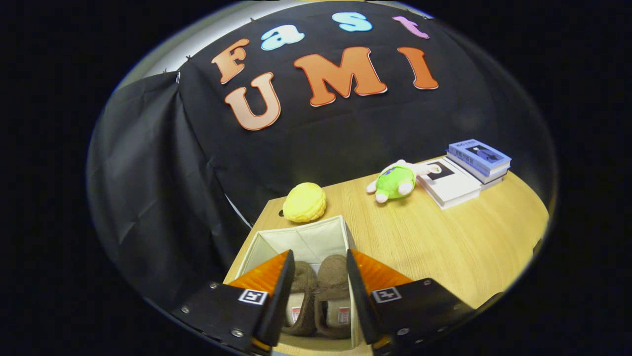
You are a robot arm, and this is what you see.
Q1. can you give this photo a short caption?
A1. a gripper reaches over a tabletop scene in front of a dark backdrop with big colorful letters.

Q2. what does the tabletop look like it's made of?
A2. it looks like light-colored wood or a wood-look laminate.

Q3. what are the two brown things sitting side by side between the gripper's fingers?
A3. a pair of shoes or slippers

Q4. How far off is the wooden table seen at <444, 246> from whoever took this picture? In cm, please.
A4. 27.3 centimetres

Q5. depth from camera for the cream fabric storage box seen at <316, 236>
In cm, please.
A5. 30.6 centimetres

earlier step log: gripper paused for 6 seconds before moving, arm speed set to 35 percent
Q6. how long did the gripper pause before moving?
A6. 6 seconds

